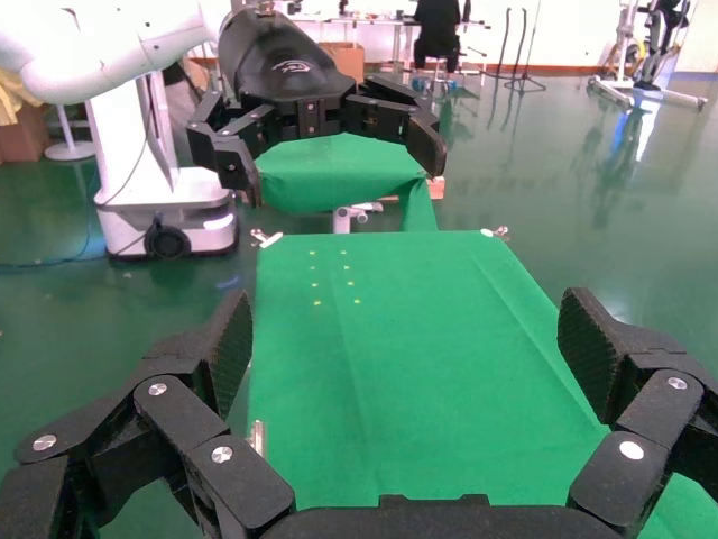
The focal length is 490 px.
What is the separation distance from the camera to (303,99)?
30.1 centimetres

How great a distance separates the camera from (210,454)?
3.29 inches

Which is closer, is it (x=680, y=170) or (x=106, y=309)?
(x=106, y=309)

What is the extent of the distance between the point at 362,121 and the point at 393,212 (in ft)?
5.451

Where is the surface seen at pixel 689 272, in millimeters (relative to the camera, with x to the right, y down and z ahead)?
(1360, 11, 1952)

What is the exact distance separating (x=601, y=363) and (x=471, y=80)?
201.99 inches

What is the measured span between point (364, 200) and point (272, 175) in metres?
0.277

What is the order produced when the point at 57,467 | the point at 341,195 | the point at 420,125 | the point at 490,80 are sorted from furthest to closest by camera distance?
the point at 490,80, the point at 341,195, the point at 420,125, the point at 57,467

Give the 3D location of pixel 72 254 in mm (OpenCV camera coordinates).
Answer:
(-1148, -61, 1992)

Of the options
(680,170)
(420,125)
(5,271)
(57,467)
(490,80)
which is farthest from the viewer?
(490,80)

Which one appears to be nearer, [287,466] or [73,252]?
[287,466]

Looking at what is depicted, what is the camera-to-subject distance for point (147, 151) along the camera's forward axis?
179.7cm

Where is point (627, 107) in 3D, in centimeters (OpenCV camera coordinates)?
(222.3, -134.2, 395.8)

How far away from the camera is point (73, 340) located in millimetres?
1553

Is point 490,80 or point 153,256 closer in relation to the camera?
point 153,256

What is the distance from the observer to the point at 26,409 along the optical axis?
4.357ft

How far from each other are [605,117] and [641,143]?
0.580 meters

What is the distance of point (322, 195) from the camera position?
1460 millimetres

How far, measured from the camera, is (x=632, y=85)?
4.447 metres

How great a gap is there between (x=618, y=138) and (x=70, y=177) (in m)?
3.416

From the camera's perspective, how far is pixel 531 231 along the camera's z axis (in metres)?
2.266

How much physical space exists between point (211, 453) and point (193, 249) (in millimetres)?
2017

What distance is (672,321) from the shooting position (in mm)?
1697
